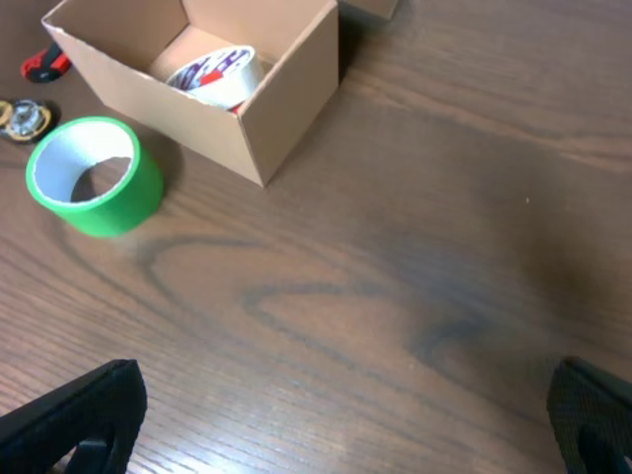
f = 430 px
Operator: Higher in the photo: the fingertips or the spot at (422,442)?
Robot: In the photo, the fingertips appear higher than the spot at (422,442).
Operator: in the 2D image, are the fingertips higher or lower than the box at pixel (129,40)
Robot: In the 2D image, the fingertips appear lower than the box at pixel (129,40).
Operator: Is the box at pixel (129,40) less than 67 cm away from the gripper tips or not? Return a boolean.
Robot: true
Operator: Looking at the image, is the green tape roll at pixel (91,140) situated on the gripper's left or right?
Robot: Left, no doubt.
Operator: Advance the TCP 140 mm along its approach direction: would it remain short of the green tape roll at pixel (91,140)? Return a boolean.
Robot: true
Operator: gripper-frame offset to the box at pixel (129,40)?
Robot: Shift 20.4 cm left, 7.3 cm up and 36.6 cm forward.
